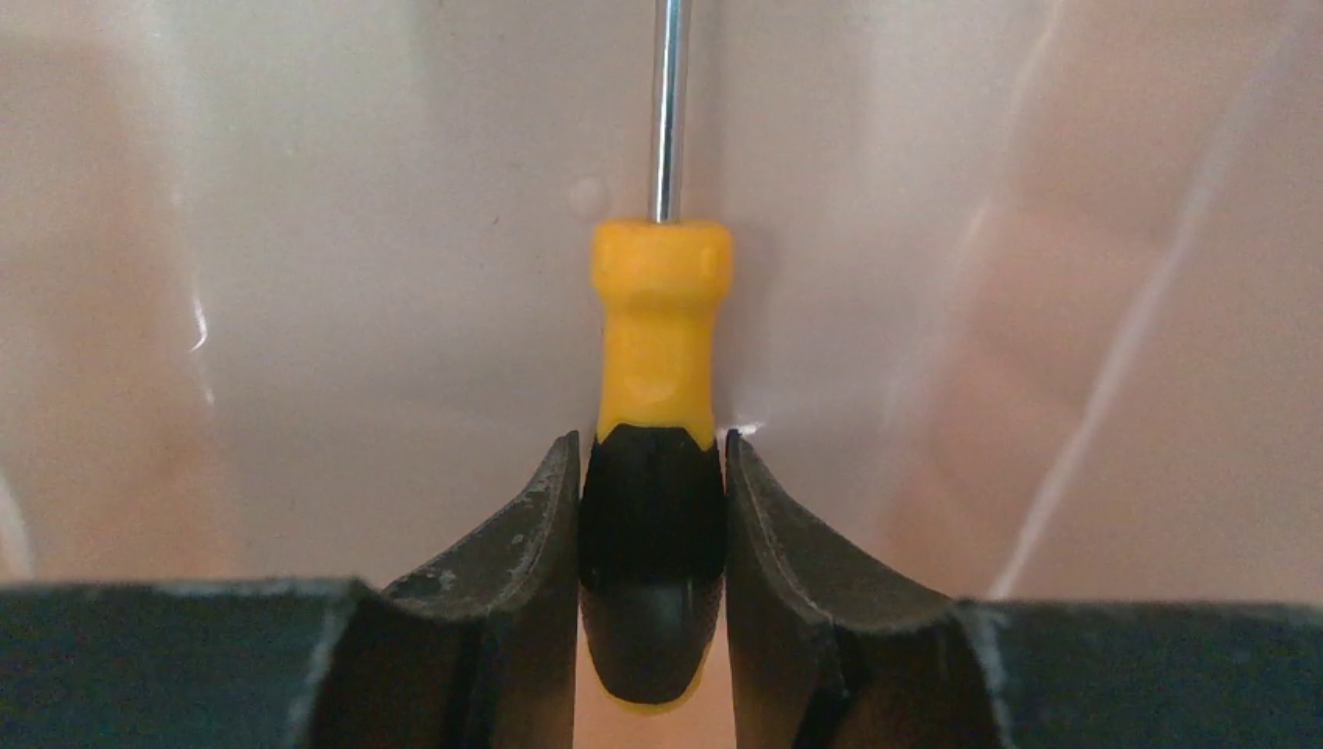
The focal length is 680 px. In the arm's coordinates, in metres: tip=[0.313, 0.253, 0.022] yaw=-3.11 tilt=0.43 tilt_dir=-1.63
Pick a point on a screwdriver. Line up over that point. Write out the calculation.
Screwdriver: at (662, 312)
Spot straight below the gripper: (660, 450)
Error right in the picture ≈ 0.000 m
Error up in the picture ≈ 0.035 m
Picture right, in the arm's axes = (cos(yaw), sin(yaw)) = (cos(-3.11), sin(-3.11)) = (-1.000, -0.032)
Picture up, in the arm's axes = (-sin(yaw), cos(yaw)) = (0.032, -1.000)
Move = error right × picture right + error up × picture up = 0.000 × (-1.000, -0.032) + 0.035 × (0.032, -1.000) = (0.001, -0.035) m
Target = tip + move = (0.313, 0.253) + (0.001, -0.035) = (0.314, 0.218) m
Length of the move = √(0.001² + (-0.035)²) = 0.035 m
Lined up already (within 0.02 m)? 0.035 ≥ 0.02, so no
